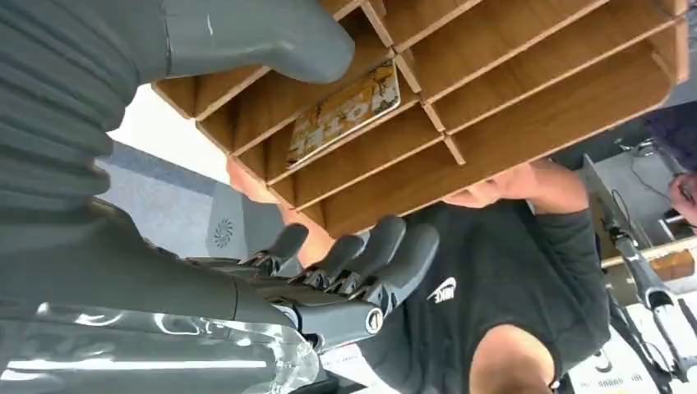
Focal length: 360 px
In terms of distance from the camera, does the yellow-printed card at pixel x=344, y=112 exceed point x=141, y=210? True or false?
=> False.
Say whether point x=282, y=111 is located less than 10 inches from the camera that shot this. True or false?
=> True.
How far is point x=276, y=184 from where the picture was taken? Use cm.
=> Around 20.7 centimeters.
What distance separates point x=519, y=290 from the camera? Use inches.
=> Around 25.0 inches.
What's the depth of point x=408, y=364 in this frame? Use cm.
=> Around 64.6 centimeters.
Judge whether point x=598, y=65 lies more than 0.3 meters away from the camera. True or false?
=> False.
